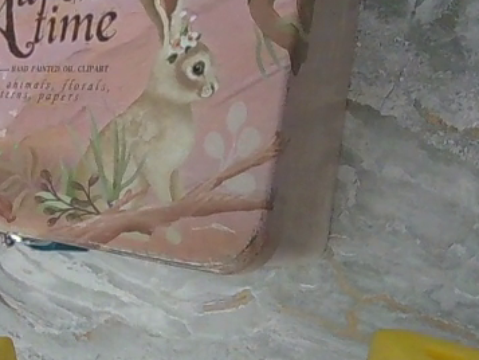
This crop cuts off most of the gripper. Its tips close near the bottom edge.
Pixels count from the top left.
the pink illustrated box near [87, 46] alignment move from the gripper axis ... Left: 35 mm and up: 31 mm.
axial distance tip to the pink illustrated box near [87, 46] ... 110 mm.
